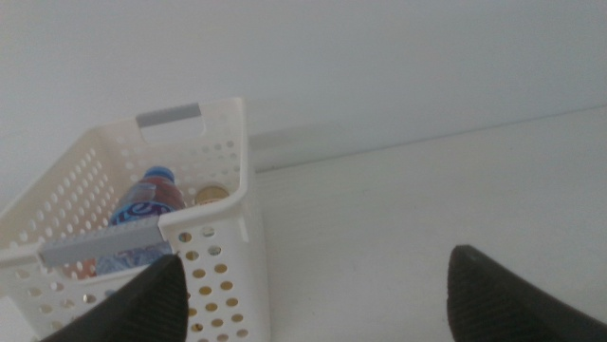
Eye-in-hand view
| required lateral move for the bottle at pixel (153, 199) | Left |
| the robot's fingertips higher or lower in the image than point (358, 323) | Higher |
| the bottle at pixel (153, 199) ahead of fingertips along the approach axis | 27 centimeters |
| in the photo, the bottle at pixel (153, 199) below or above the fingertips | Above |
